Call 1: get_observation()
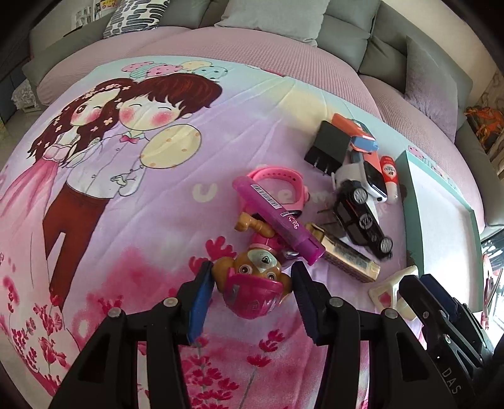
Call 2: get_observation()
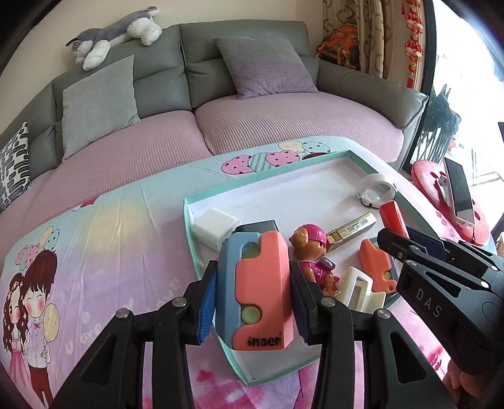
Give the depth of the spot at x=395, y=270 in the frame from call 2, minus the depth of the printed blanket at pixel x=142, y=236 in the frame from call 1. 25 mm
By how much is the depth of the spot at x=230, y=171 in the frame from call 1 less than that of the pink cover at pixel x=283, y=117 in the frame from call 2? 328 mm
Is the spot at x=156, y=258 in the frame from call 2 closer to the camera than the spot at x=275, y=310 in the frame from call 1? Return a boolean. False
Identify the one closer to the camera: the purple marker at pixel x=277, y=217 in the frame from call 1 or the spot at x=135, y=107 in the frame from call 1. The purple marker at pixel x=277, y=217 in the frame from call 1
